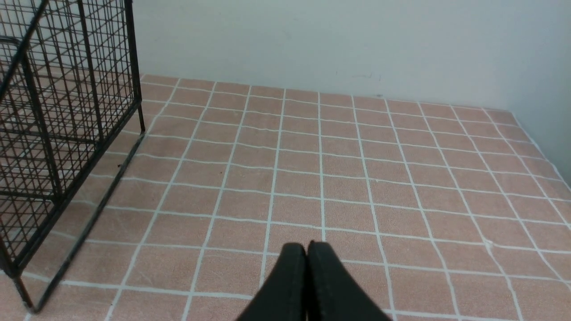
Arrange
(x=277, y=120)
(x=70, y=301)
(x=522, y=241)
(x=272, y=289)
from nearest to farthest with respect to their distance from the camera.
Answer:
1. (x=272, y=289)
2. (x=70, y=301)
3. (x=522, y=241)
4. (x=277, y=120)

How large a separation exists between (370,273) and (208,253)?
0.426ft

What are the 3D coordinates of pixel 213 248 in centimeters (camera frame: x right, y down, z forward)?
(-6.6, 6.6, 33.1)

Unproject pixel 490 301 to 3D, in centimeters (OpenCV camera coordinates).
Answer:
(15.1, 10.3, 31.3)

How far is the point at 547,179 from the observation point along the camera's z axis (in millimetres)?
463

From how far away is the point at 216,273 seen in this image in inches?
12.24

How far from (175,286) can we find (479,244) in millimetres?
261

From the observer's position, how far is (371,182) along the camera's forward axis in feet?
1.383

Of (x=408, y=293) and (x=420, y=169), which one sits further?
(x=420, y=169)

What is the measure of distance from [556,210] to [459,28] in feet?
0.834

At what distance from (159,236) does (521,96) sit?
1.717 feet

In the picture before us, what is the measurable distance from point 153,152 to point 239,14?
215 millimetres

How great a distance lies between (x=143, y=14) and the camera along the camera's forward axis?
52.6 cm

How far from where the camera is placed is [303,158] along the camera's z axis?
44.7 cm

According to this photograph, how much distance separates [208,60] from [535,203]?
17.18 inches

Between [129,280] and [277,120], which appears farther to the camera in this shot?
[277,120]

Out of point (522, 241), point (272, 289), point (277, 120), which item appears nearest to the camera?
point (272, 289)

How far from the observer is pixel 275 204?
0.380 metres

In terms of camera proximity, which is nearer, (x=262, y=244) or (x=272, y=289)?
(x=272, y=289)

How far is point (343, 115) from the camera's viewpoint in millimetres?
534

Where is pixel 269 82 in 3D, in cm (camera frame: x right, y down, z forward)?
(-3.6, -12.3, 58.1)

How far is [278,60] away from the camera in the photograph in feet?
1.835

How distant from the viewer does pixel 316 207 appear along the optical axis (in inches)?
14.96
